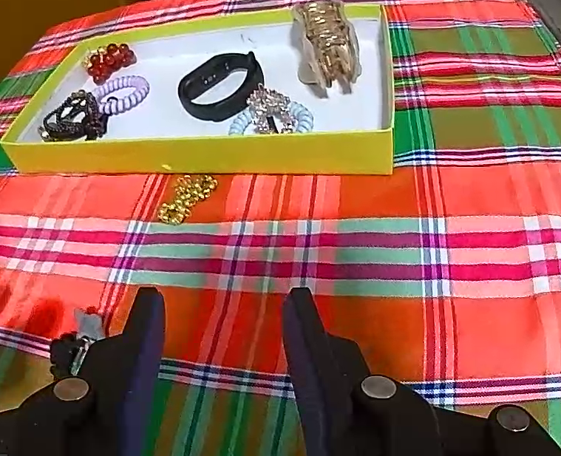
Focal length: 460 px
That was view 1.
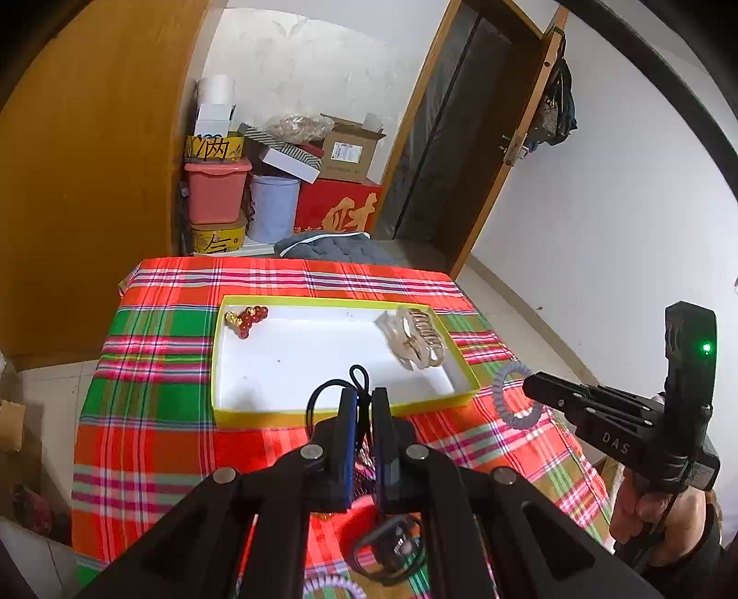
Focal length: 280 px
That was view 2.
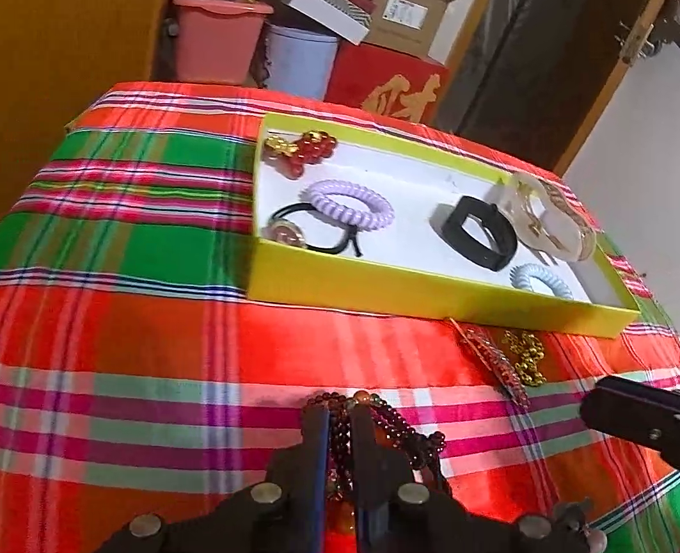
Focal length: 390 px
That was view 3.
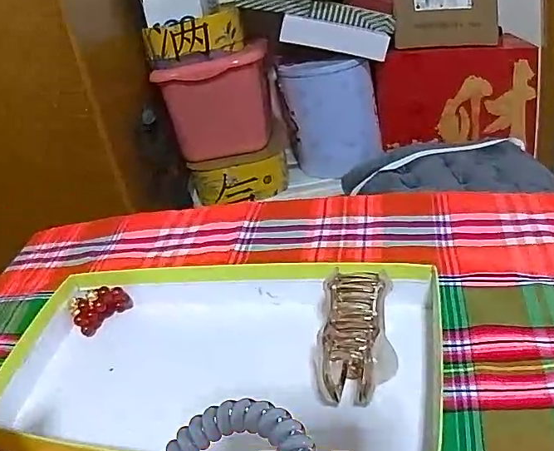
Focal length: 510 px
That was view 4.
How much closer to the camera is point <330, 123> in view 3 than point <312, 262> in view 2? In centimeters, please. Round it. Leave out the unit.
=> 19
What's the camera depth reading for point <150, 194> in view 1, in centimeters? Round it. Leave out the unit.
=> 28
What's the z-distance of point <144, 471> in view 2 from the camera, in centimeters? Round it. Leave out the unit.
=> 15
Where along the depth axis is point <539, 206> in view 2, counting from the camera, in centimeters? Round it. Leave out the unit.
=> 153
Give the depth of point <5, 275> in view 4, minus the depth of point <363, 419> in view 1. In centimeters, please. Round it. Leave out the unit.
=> 41
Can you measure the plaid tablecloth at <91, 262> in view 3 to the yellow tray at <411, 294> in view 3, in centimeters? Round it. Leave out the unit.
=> 16
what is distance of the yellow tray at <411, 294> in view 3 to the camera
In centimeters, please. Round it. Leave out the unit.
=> 18
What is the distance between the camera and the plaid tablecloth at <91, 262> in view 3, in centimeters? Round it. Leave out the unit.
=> 16
